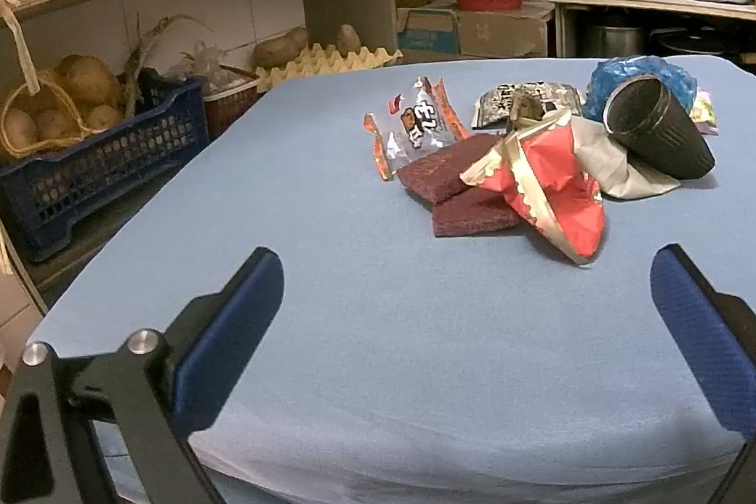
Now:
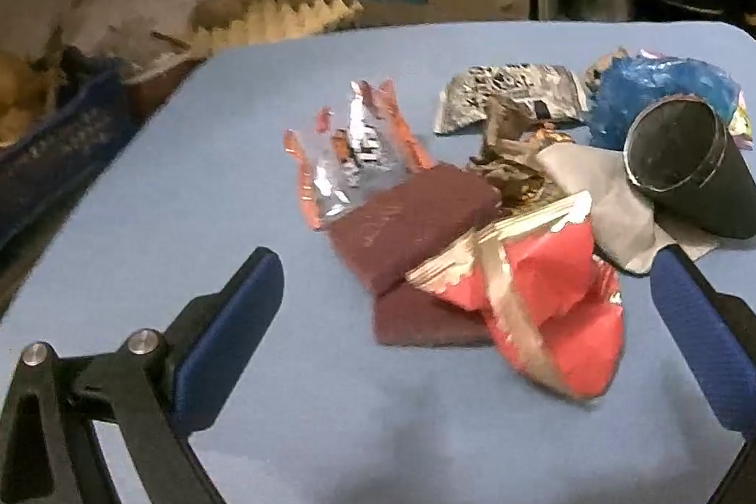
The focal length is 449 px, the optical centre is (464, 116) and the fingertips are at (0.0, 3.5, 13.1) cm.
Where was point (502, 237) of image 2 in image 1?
[520, 138]
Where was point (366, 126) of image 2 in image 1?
[428, 105]
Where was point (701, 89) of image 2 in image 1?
[660, 76]
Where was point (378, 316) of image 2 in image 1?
[435, 217]
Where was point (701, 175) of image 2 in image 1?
[651, 120]
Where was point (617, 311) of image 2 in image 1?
[599, 204]
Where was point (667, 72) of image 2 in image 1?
[634, 65]
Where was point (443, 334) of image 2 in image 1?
[482, 221]
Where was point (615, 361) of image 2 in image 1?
[600, 235]
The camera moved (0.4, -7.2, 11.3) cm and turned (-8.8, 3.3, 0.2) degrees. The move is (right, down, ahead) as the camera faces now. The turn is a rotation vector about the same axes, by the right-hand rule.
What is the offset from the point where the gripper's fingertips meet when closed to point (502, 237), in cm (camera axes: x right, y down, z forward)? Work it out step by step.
Match in image 1: (520, 138)
Lens distortion: small
Without the rotation = (520, 138) rotated by (8.8, -3.3, -0.2) degrees = (494, 69)
Shift in y = 69 - 237 = -168 px
Pixels from centre = 69 - 116 = -47 px
Depth = (focal length × move down - pixels from centre × move ahead) / shift = (449 × (-7.2) - (-47) × 11.3) / (-168) = (-3232.8 - (-531.1)) / (-168) = -2701.7 / (-168) = 16.1 cm
Right of the camera ≈ 1.4 cm
Down from the camera ≈ 4.5 cm
Offset = (right, down, depth) - fingertips = (1.4, 4.5, 16.1) - (0.0, 3.5, 13.1) = (1.4, 1.0, 3.0) cm
Is that point where the fingertips would close? no
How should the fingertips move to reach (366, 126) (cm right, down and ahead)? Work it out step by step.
Match in image 1: (428, 105)
Lens distortion: small
Without the rotation = (428, 105) rotated by (8.8, -3.3, -0.2) degrees = (401, 35)
Shift in y = 35 - 126 = -91 px
Pixels from centre = 35 - 116 = -81 px
Depth = (focal length × move down - pixels from centre × move ahead) / shift = (449 × (-7.2) - (-81) × 11.3) / (-91) = (-3232.8 - (-915.3)) / (-91) = -2317.5 / (-91) = 25.5 cm
Right of the camera = (x - centre x) × depth / focal length = (366 - 464) × 25.5 / 449 = -5.6 cm
Down from the camera = (y - centre y) × depth / focal length = (126 - 116) × 25.5 / 449 = 0.6 cm
Offset = (right, down, depth) - fingertips = (-5.6, 0.6, 25.5) - (0.0, 3.5, 13.1) = (-5.6, -2.9, 12.4) cm
Is that point where the fingertips would close? no
